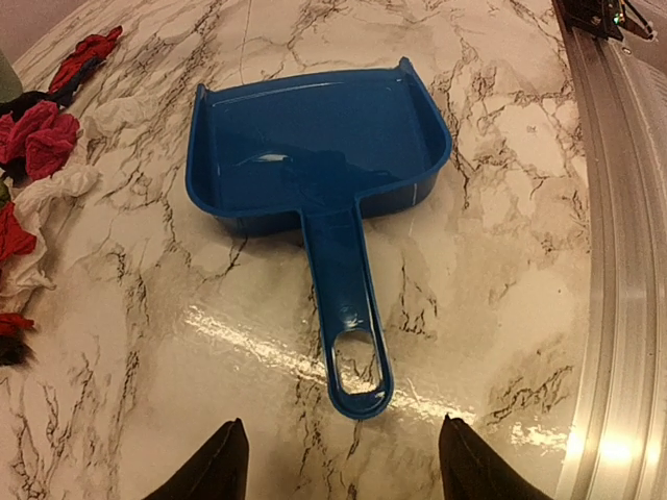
With y pointing up, when moving the mouse from the dustpan handle to the blue dustpan, is the vertical offset negative or positive? Format: JSON Answer: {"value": "positive"}
In pixel coordinates with the origin at the top-left and y increasing downward, which has the larger y value: the blue dustpan or the dustpan handle? Format: JSON Answer: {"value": "the dustpan handle"}
